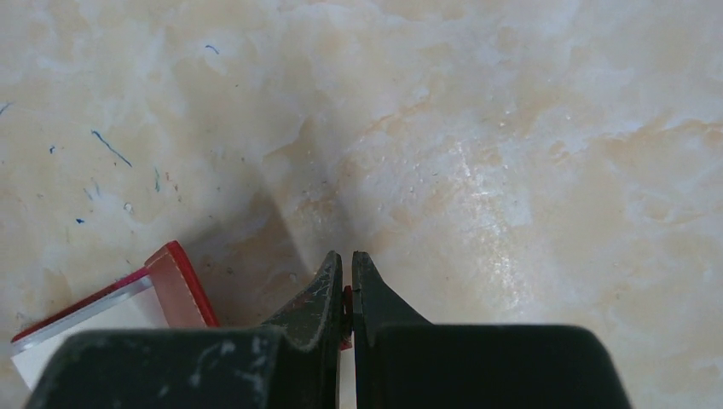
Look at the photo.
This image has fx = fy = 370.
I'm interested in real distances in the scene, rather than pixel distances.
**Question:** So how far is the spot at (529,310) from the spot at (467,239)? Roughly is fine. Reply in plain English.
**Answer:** Straight line: 4 centimeters.

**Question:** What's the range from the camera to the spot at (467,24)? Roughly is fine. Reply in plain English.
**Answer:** The spot at (467,24) sits about 15 centimeters away.

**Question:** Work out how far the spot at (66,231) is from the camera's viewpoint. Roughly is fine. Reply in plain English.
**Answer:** Around 18 centimeters.

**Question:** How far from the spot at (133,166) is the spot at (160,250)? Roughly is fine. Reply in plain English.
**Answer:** 4 centimeters or so.

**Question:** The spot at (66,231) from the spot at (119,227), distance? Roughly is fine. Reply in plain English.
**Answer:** approx 3 centimeters

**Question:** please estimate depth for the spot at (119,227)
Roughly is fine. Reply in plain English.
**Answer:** Its depth is about 17 centimeters.

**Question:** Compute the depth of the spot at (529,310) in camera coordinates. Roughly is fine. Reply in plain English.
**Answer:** Close to 17 centimeters.

